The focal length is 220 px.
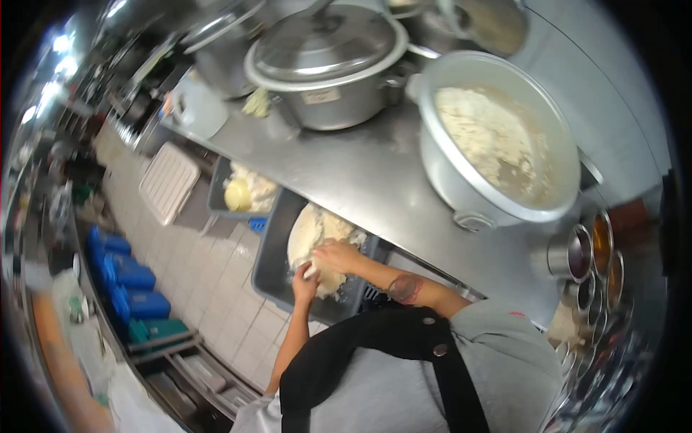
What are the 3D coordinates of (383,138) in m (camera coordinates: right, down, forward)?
(0.138, -0.262, 0.626)

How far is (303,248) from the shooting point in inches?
30.61

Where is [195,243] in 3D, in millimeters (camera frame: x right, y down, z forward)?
(-1267, 159, 1685)

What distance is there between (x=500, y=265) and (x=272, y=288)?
0.78m

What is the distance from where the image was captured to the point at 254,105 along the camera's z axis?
0.70 meters

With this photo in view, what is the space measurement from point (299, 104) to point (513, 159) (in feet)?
1.93

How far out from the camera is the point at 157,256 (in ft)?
5.90

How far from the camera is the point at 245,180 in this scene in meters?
0.87

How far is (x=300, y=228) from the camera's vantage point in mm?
813

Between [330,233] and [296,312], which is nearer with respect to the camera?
[296,312]

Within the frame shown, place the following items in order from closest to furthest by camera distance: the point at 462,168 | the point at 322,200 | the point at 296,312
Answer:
the point at 462,168, the point at 296,312, the point at 322,200

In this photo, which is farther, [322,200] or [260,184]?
[260,184]

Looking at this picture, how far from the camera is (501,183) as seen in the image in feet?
1.46

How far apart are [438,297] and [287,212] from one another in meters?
0.59

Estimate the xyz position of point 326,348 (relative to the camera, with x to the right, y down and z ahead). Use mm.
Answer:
(-17, 189, 305)

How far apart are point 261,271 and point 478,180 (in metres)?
0.69

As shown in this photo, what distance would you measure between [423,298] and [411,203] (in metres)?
0.31

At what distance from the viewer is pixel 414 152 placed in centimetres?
61.3

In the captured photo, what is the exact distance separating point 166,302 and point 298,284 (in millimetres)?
1948

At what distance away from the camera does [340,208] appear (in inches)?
24.63

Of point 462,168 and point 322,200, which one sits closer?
point 462,168

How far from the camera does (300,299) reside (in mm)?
539

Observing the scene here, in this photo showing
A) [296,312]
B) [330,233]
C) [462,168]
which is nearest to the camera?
[462,168]
